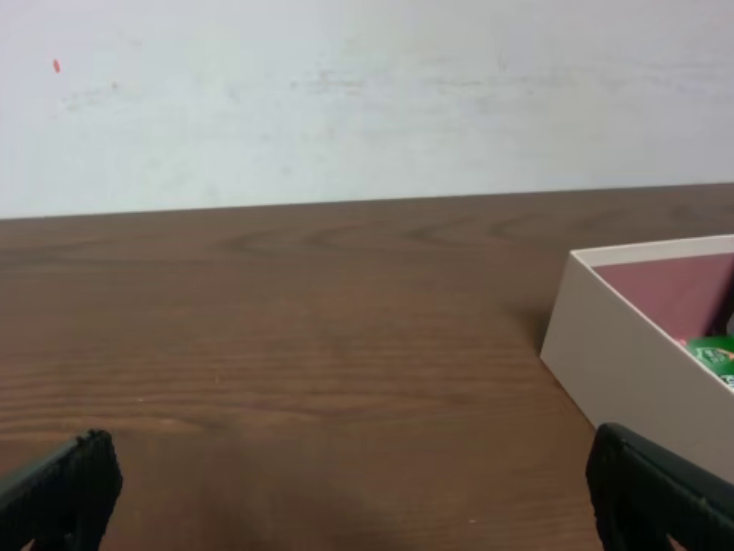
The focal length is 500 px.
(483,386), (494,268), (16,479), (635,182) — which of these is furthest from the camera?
(635,182)

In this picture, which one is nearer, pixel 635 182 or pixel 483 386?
pixel 483 386

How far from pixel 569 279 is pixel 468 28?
0.336 m

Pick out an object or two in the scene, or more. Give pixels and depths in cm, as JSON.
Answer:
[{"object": "white wall", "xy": [306, 92], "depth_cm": 53.9}]

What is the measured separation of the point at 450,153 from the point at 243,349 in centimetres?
36.4

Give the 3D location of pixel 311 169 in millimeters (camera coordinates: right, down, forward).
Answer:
(-67, -125, 585)

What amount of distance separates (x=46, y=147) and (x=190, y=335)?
31.1 cm

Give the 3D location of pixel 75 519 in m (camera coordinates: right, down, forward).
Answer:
(-0.049, 0.041, 0.080)

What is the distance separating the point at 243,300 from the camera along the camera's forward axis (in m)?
0.432

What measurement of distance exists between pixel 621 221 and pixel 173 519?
1.848 feet

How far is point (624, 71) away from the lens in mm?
590

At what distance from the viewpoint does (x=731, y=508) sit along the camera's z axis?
0.213 ft

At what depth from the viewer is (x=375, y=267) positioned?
1.597 ft

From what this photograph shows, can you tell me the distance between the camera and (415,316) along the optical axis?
422 mm

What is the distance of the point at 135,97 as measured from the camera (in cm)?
51.1

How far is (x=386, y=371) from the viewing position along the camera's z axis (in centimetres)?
36.2

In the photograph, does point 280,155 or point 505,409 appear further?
point 280,155

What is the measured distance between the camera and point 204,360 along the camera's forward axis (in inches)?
14.31
